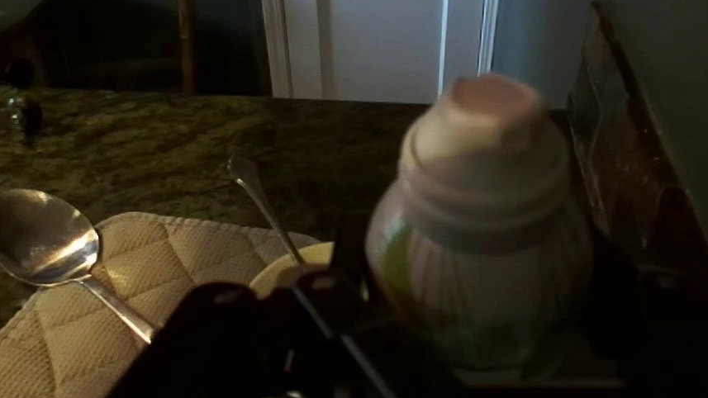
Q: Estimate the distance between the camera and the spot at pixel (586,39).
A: 22.3in
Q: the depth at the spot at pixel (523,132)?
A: 4.5in
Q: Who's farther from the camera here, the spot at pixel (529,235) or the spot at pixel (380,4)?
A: the spot at pixel (380,4)
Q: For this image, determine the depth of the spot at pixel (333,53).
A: 75.1in
